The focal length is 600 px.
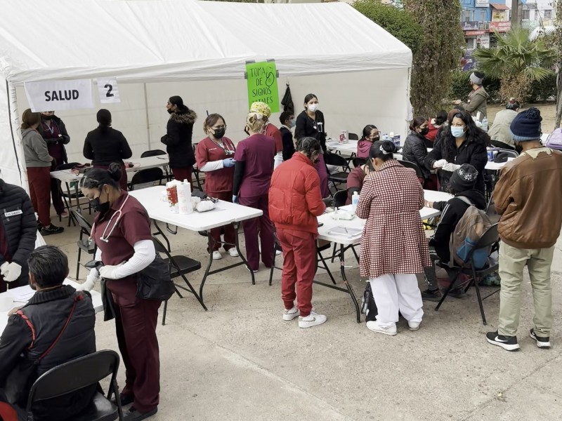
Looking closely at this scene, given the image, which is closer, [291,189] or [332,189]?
[291,189]

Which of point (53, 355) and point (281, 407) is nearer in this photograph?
point (53, 355)

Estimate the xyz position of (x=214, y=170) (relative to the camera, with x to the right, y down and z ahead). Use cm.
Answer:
(-69, -41, 624)

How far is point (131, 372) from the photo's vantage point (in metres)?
3.64

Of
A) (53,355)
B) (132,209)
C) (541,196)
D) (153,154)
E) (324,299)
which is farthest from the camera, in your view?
(153,154)

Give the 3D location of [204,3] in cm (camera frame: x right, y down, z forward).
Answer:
(-99, -270, 780)

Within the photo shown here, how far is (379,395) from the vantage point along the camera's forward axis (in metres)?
3.84

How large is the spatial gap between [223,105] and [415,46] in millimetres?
4267

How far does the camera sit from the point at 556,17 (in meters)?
13.0

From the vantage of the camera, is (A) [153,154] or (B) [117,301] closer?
(B) [117,301]

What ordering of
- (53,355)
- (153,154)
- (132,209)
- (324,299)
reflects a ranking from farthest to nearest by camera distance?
(153,154), (324,299), (132,209), (53,355)

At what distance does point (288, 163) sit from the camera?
4.51 metres

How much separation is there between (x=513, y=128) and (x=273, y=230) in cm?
269

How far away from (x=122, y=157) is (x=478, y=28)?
103 ft

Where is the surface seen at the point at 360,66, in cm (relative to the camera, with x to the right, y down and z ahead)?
(108, -198, 823)

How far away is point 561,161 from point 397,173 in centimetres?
110

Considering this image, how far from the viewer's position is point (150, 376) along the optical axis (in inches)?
139

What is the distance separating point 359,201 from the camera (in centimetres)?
453

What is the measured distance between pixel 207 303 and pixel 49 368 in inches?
103

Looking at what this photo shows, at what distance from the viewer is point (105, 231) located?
3320mm

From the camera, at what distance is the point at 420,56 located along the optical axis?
12977mm

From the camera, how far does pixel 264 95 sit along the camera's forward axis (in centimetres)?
700

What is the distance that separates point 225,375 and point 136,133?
6577mm
